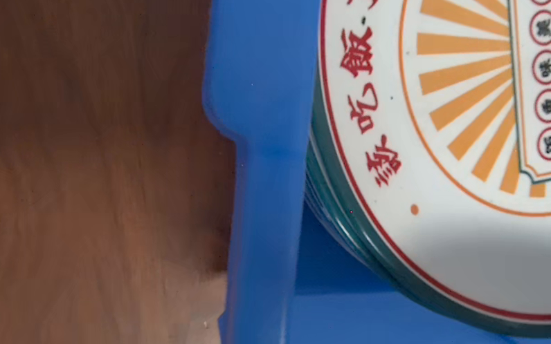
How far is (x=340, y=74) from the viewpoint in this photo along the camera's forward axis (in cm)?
14.8

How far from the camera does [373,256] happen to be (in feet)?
0.52

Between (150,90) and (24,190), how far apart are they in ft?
0.17

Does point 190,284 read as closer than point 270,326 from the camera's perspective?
No

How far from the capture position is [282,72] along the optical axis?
90 millimetres

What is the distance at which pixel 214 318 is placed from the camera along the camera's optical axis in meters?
0.19

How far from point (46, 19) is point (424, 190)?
0.467ft

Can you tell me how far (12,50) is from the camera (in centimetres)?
16.8

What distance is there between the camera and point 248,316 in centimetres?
9.4

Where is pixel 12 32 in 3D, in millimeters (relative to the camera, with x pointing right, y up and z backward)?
(-86, 44, -168)

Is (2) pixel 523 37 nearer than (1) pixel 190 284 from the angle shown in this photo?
Yes

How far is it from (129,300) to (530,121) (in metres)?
0.17

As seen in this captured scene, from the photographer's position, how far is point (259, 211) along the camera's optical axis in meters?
0.09

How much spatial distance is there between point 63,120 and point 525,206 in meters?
0.17

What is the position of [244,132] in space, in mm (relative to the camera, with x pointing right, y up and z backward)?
(-5, 7, -89)

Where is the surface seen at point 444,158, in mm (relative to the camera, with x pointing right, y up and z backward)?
(63, 4, -165)

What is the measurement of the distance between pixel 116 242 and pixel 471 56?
14.6cm

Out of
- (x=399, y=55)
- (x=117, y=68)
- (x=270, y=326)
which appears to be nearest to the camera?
(x=270, y=326)

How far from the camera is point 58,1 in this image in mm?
169

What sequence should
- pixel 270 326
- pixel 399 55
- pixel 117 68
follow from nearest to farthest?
pixel 270 326 → pixel 399 55 → pixel 117 68

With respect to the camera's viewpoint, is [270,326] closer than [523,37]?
Yes

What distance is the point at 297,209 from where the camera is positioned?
0.09m
